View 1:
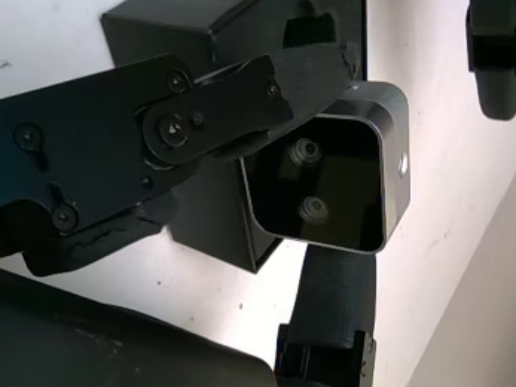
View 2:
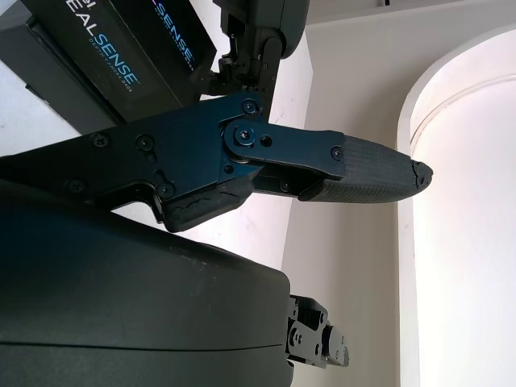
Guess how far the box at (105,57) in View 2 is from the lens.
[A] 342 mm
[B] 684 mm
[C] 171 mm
C
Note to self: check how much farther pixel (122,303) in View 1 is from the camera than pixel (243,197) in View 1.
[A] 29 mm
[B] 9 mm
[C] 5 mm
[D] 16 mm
A
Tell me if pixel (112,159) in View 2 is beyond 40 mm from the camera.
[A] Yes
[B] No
A
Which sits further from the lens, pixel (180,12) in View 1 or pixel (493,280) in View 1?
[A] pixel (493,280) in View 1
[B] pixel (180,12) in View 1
A
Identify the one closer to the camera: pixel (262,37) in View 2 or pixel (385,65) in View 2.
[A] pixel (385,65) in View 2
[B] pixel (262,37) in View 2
B
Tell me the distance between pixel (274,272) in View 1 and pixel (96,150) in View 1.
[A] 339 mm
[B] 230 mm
B
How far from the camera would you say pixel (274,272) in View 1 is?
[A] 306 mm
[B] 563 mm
A
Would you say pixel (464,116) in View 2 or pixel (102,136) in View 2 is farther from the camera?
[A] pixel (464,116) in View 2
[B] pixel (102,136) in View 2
A
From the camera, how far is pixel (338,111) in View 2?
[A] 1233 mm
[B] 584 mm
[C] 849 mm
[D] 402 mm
C
